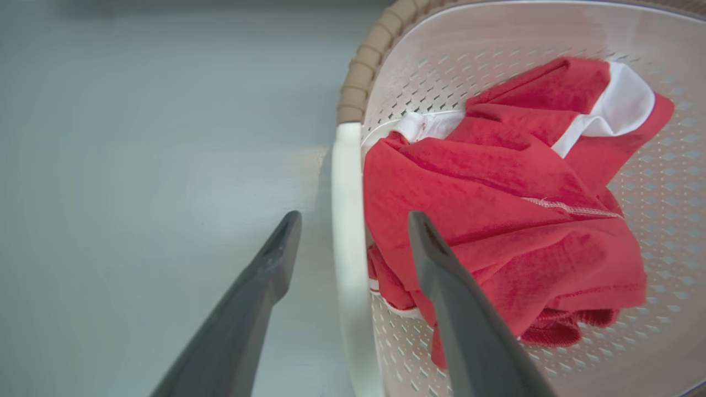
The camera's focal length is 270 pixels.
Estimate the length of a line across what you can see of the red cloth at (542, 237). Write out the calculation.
Actual span: about 17.6 cm
Opposite edges: (479, 95), (580, 321)
Span in the image = sqrt((580 - 479)^2 + (321 - 95)^2) = 248 px
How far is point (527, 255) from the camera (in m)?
0.151
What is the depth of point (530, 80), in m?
0.181
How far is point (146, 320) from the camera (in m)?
0.221
